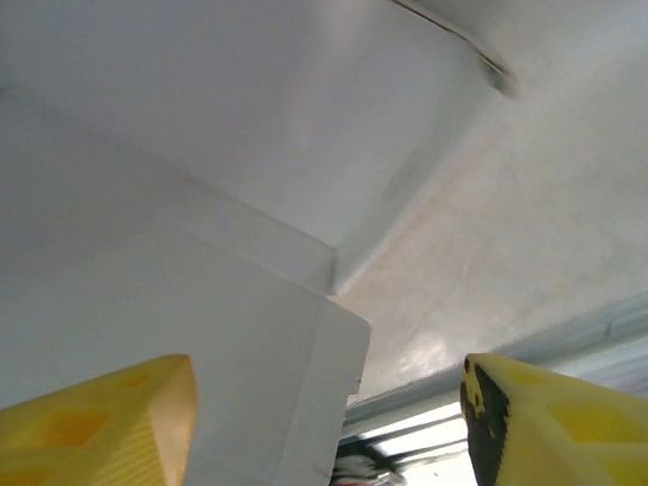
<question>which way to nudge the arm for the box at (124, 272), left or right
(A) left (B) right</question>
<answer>A</answer>
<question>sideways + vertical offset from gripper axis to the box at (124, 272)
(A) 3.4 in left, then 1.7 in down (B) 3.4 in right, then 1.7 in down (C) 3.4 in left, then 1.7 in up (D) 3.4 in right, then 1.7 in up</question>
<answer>A</answer>
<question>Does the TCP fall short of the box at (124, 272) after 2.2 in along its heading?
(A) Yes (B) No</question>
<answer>A</answer>
